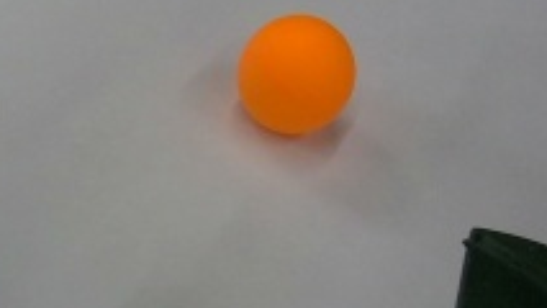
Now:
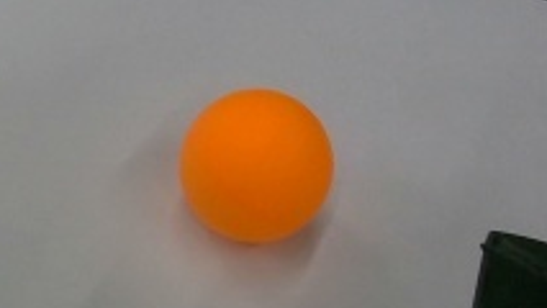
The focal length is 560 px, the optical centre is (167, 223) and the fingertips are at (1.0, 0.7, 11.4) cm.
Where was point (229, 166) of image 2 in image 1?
[277, 69]
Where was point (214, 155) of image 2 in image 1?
[266, 61]
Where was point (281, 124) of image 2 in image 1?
[317, 41]
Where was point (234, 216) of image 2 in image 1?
[279, 112]
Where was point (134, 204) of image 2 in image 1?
[198, 109]
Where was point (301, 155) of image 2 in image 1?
[332, 65]
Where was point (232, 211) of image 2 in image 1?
[277, 108]
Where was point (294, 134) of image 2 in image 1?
[327, 49]
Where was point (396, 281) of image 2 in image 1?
[402, 173]
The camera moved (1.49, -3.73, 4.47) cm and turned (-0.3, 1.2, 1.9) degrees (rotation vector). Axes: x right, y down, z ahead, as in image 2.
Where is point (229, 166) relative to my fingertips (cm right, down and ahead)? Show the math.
Same point in image 1: (277, 69)
Lens distortion: small
Without the rotation = (277, 69) rotated by (0.3, -1.2, -1.9) degrees = (260, 63)
Parallax in y = 63 - 166 = -103 px
Pixels from centre = 63 - 223 = -160 px
Depth = (focal length * move down - pixels from centre * move ahead) / parallax = (560 * (-3.73) - (-160) * 4.47) / (-103) = (-2088.8 - (-715.2)) / (-103) = -1373.6 / (-103) = 13.3 cm
Right of the camera = (x - centre x) * depth / focal length = (229 - 167) * 13.3 / 560 = 1.5 cm
Down from the camera = (y - centre y) * depth / focal length = (166 - 223) * 13.3 / 560 = -1.4 cm
From the fingertips = (right, down, depth) - fingertips = (1.5, -1.4, 13.3) - (1.0, 0.7, 11.4) = (0.5, -2.1, 1.9) cm
If I closed now, would that point be between the fingertips? no
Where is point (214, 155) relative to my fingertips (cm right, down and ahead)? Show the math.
Same point in image 1: (266, 61)
Lens distortion: small
Without the rotation = (266, 61) rotated by (0.3, -1.2, -1.9) degrees = (249, 55)
Parallax in y = 55 - 155 = -100 px
Pixels from centre = 55 - 223 = -168 px
Depth = (focal length * move down - pixels from centre * move ahead) / parallax = (560 * (-3.73) - (-168) * 4.47) / (-100) = (-2088.8 - (-750.96)) / (-100) = -1337.84 / (-100) = 13.4 cm
Right of the camera = (x - centre x) * depth / focal length = (214 - 167) * 13.4 / 560 = 1.1 cm
Down from the camera = (y - centre y) * depth / focal length = (155 - 223) * 13.4 / 560 = -1.6 cm
From the fingertips = (right, down, depth) - fingertips = (1.1, -1.6, 13.4) - (1.0, 0.7, 11.4) = (0.1, -2.3, 2.0) cm
If I closed now, would that point be between the fingertips? no
